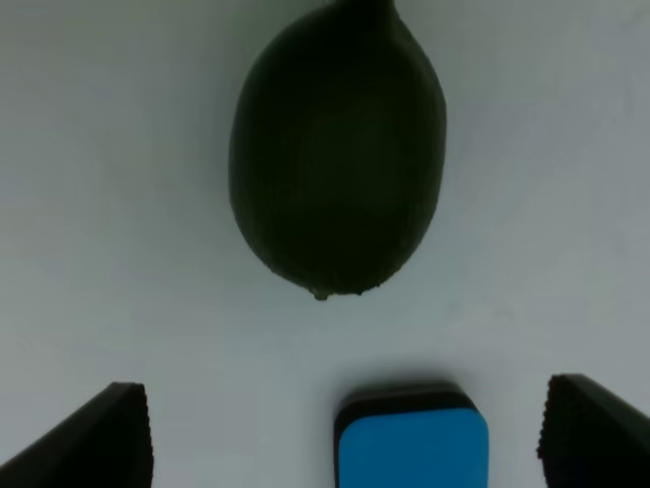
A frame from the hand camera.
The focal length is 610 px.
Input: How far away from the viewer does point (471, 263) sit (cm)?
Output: 19.7 cm or so.
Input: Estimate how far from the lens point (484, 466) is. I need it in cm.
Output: Roughly 21.4 cm.
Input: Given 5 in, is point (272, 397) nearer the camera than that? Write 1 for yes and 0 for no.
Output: 0
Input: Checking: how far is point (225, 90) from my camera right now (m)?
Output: Its depth is about 0.174 m.
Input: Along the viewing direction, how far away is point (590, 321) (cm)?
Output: That's 21.0 cm.
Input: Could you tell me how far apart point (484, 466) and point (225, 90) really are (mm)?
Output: ~150 mm
